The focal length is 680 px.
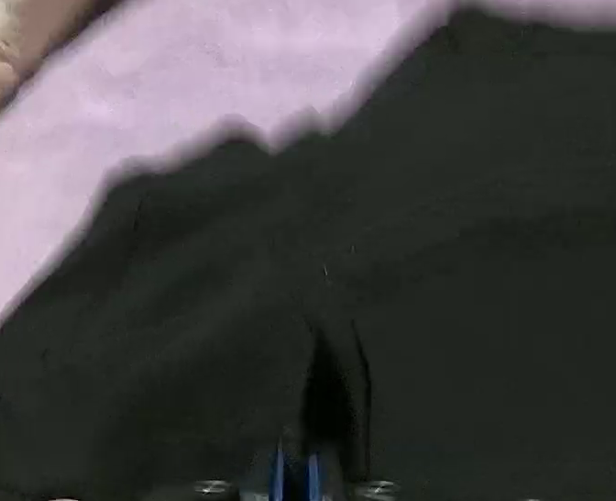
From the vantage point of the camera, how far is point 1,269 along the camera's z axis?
369 millimetres

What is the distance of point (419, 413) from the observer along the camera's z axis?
0.529ft

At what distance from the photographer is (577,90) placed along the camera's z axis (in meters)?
0.190

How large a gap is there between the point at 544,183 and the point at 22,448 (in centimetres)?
20.2

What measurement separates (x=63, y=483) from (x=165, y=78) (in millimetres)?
262

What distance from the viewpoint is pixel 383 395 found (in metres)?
0.169

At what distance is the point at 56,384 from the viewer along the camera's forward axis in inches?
9.73

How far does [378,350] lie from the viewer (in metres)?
0.176

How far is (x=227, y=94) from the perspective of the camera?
336mm

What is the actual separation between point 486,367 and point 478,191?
0.054 m

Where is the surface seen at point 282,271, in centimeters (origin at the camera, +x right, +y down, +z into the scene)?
(-0.8, 0.6, 21.3)

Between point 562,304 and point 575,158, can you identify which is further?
point 575,158

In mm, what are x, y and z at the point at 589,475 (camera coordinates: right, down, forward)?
(58, 45, 126)

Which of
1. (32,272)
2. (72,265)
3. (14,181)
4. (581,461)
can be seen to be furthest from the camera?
(14,181)

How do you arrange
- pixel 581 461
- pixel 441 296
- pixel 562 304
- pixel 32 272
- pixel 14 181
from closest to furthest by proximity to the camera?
pixel 581 461
pixel 562 304
pixel 441 296
pixel 32 272
pixel 14 181

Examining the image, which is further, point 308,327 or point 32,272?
point 32,272

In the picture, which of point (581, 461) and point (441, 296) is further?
point (441, 296)

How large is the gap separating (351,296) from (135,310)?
0.097 meters

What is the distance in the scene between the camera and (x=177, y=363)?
0.194 meters

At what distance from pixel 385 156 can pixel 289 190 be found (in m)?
0.037

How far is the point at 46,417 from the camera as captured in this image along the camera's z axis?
0.780 ft

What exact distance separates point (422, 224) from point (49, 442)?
5.91 inches

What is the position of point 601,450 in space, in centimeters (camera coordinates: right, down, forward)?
(6.1, 4.0, 12.8)
